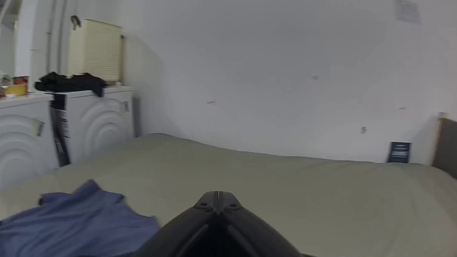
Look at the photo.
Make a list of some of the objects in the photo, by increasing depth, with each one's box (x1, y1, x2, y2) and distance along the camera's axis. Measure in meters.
1. black cloth: [35, 72, 106, 97]; 0.915 m
2. white washing machine: [52, 86, 134, 164]; 0.963 m

